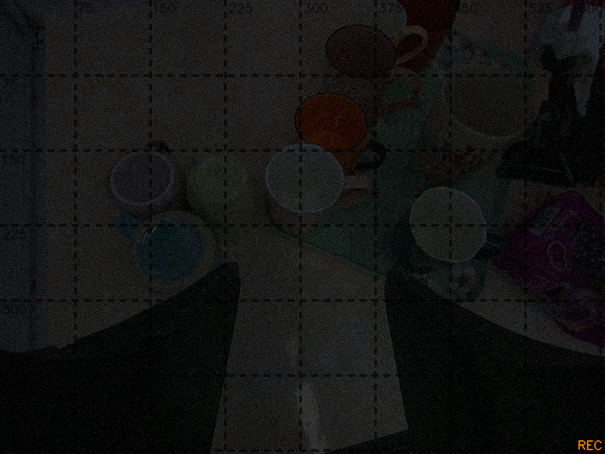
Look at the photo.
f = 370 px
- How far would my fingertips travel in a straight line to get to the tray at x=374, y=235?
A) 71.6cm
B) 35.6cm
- B
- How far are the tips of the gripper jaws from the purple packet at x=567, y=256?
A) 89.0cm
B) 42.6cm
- B
